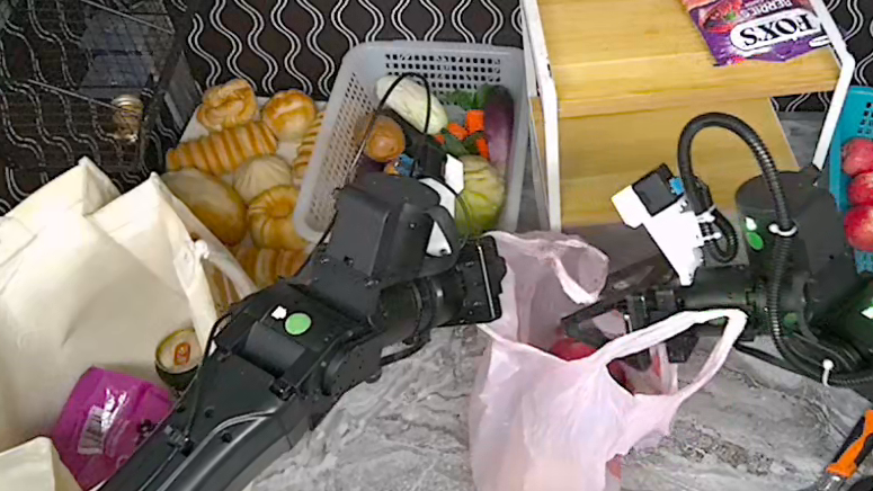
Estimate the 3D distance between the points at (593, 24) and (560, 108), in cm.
12.3
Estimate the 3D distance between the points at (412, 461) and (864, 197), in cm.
64.7
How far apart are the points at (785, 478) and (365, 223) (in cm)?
58.6
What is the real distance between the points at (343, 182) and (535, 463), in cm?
52.1
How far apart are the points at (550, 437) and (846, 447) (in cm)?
38.5
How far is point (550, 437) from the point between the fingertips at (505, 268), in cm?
15.5
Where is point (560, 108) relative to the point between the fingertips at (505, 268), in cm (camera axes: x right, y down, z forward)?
5.0, -14.6, 1.1
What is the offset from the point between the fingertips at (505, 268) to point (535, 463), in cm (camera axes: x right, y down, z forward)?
2.9, 16.1, -5.1
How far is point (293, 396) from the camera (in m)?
0.493
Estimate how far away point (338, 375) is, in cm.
51.8
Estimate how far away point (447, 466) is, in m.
0.904
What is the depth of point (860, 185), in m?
1.097
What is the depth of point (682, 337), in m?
0.612
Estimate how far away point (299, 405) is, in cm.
49.9
